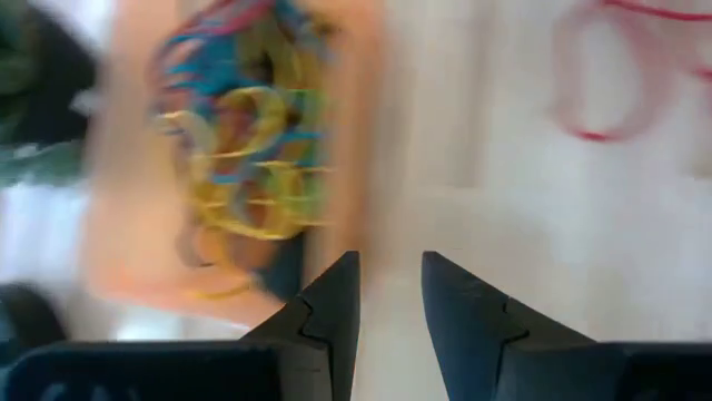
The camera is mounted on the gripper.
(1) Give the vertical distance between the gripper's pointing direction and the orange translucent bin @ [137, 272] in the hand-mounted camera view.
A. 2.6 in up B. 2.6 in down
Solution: B. 2.6 in down
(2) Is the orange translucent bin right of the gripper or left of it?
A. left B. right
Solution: A. left
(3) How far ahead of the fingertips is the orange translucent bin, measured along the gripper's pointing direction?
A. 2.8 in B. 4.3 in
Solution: B. 4.3 in
